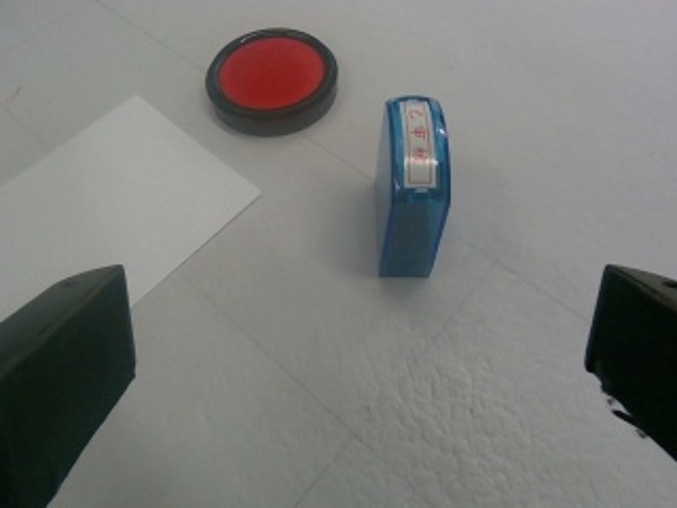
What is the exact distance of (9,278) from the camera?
19.7cm

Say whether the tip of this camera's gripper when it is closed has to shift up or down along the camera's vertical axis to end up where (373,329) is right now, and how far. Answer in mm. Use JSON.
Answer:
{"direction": "down", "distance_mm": 21}

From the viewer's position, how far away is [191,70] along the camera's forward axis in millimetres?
258

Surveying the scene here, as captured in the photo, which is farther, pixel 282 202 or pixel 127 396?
pixel 282 202

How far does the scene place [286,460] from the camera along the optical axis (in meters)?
0.16

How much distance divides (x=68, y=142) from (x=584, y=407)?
0.869ft

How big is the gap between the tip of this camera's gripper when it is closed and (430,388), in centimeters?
7.8

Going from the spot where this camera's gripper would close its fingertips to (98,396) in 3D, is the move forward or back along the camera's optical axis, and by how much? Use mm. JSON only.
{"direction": "back", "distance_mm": 38}

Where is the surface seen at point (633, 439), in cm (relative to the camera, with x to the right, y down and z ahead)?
(10.1, 6.4, 16.1)

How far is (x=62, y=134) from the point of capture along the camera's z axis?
0.780ft

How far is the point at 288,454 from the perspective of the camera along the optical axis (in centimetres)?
16.1

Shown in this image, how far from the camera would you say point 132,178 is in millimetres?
222

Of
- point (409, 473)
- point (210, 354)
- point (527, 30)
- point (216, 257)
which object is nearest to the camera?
point (409, 473)

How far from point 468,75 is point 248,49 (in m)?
0.12

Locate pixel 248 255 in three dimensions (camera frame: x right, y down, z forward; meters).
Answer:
(-0.039, 0.000, 0.199)

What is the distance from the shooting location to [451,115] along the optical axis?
0.23 meters

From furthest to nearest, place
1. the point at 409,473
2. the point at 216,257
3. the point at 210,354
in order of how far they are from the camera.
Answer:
the point at 216,257 → the point at 210,354 → the point at 409,473

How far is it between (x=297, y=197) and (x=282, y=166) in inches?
0.81

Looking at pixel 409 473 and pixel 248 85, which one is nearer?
pixel 409 473

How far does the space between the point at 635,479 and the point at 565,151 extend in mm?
140

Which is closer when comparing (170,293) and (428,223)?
(428,223)

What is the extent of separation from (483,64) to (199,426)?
22.8cm

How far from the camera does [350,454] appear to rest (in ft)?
0.53

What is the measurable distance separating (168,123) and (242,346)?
0.13 metres

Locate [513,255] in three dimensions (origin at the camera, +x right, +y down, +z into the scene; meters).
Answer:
(0.073, 0.000, 0.196)

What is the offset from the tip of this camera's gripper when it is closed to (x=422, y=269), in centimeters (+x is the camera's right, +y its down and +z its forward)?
(3.0, -0.2, 7.4)

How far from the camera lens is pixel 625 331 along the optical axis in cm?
8.4
